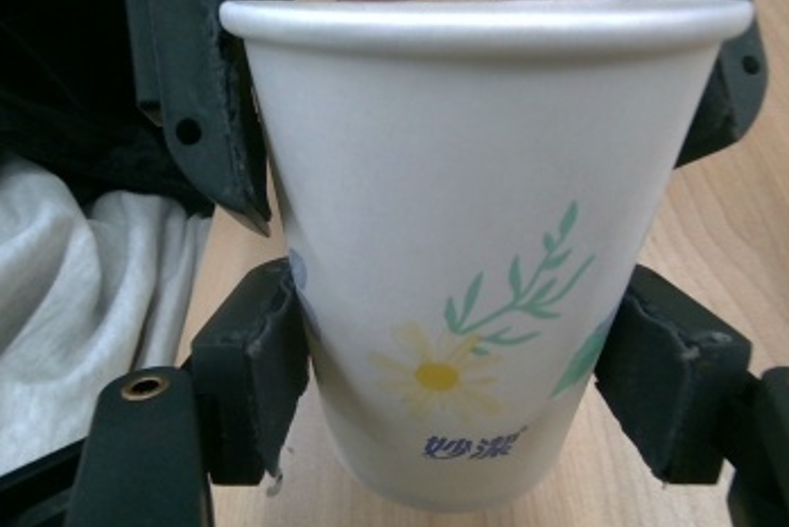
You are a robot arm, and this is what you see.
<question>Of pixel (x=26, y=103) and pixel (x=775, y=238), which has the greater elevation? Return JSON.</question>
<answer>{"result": "pixel (x=26, y=103)"}</answer>
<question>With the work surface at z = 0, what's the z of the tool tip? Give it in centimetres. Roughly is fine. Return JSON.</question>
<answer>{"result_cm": 9}</answer>
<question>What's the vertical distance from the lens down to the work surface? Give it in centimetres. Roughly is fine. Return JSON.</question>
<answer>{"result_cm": 19}</answer>
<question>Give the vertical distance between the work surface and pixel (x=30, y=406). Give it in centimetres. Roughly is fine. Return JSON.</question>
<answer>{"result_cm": 3}</answer>
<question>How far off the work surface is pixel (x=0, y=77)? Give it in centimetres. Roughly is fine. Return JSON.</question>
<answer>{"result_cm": 8}</answer>
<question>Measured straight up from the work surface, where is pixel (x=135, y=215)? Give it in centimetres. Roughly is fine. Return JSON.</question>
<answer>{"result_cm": 0}</answer>
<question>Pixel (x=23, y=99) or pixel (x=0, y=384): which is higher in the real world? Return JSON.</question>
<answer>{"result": "pixel (x=23, y=99)"}</answer>
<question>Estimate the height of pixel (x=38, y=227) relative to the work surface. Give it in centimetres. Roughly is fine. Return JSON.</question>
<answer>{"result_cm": 4}</answer>
